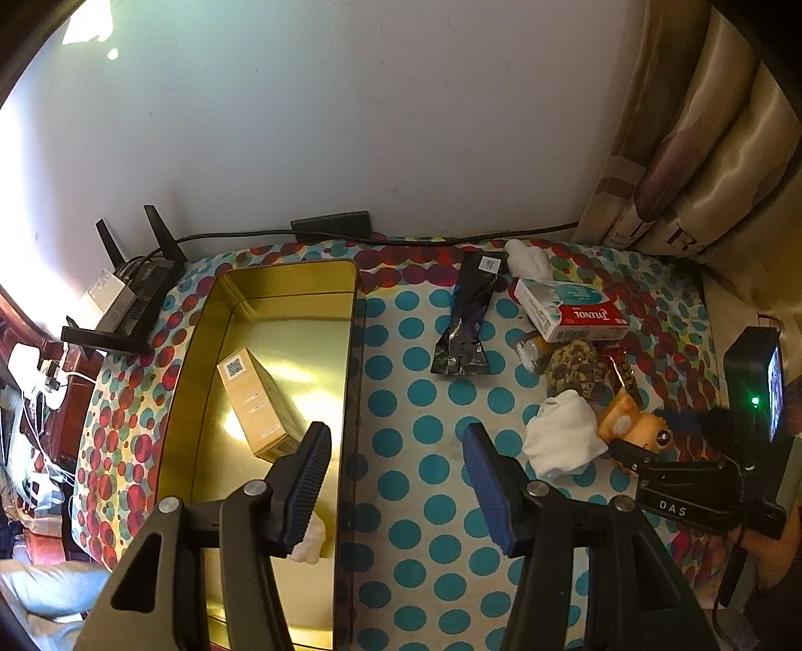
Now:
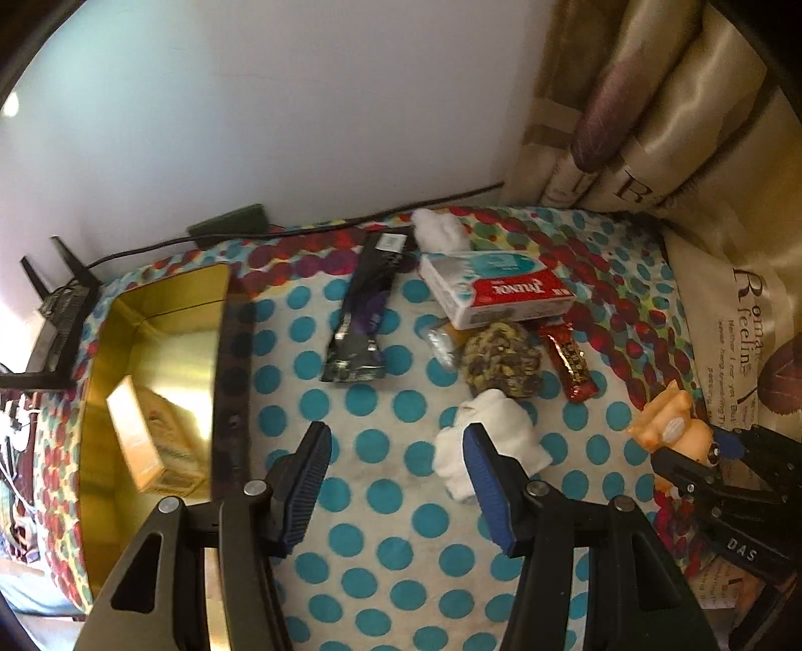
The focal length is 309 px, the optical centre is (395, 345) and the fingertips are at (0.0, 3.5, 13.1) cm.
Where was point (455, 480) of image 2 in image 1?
[539, 459]
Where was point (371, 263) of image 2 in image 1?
[476, 280]
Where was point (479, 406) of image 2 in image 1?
[561, 401]
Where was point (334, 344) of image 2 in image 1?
[444, 343]
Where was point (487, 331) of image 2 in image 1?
[569, 345]
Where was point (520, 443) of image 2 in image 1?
[589, 431]
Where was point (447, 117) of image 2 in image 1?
[539, 163]
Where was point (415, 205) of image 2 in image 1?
[504, 234]
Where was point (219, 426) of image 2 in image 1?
[349, 400]
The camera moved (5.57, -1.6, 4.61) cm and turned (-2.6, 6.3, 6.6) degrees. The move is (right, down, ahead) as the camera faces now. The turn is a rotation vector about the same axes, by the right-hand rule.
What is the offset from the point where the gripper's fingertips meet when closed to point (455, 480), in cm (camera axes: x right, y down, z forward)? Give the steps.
Match in image 1: (539, 459)
Lens distortion: noticeable, but triangulation still works here
Without the rotation = (539, 459) rotated by (2.6, -6.3, -6.6) degrees = (508, 424)
Parallax in y = 424 - 480 = -56 px
Pixels from centre = 424 - 345 = 79 px
Depth = (focal length * move down - pixels from centre * move ahead) / parallax = (309 * (-1.6) - 79 * 4.61) / (-56) = (-494.4 - 364.19) / (-56) = -858.59 / (-56) = 15.3 cm
Right of the camera: about 3.2 cm
Down from the camera: about 7.3 cm
Offset = (right, down, depth) - fingertips = (3.2, 7.3, 15.3) - (0.0, 3.5, 13.1) = (3.2, 3.8, 2.2) cm
Between the fingers? no
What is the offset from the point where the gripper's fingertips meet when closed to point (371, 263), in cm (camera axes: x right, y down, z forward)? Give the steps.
Match in image 1: (476, 280)
Lens distortion: small
Without the rotation = (476, 280) rotated by (2.6, -6.3, -6.6) degrees = (433, 260)
Parallax in x = 433 - 371 = 62 px
Pixels from centre = 433 - 395 = 38 px
Depth = (focal length * move right - pixels from centre * move ahead) / parallax = (309 * 5.57 - 38 * 4.61) / 62 = (1721.13 - 175.18) / 62 = 1545.95 / 62 = 24.9 cm
Right of the camera: about -2.0 cm
Down from the camera: about -6.8 cm
Offset = (right, down, depth) - fingertips = (-2.0, -6.8, 24.9) - (0.0, 3.5, 13.1) = (-2.0, -10.3, 11.8) cm
Between the fingers? no
